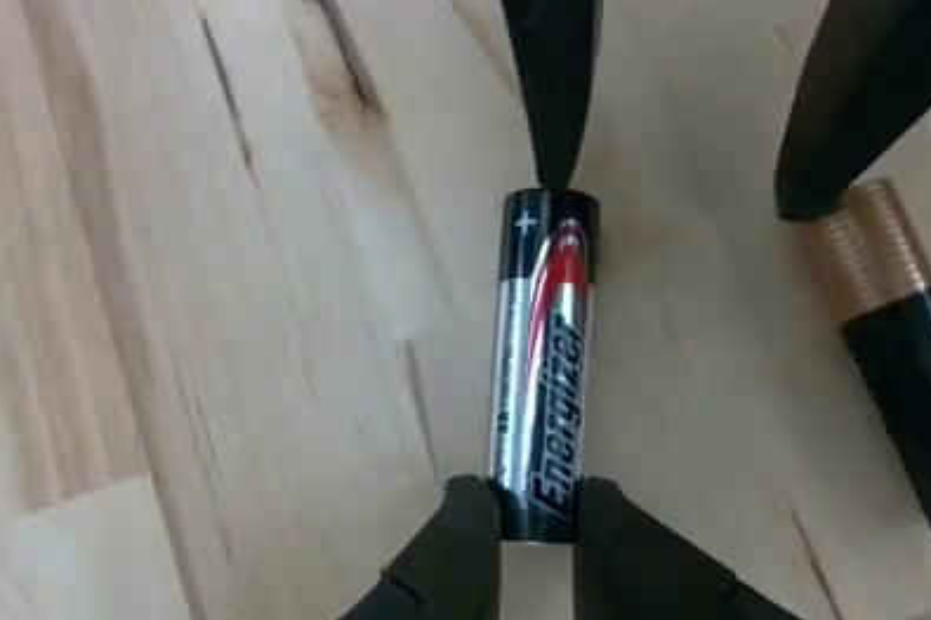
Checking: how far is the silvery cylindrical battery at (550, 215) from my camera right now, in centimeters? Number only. 10.5
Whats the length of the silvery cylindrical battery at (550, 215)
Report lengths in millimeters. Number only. 48
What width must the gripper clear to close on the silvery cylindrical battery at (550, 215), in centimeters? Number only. 1.2
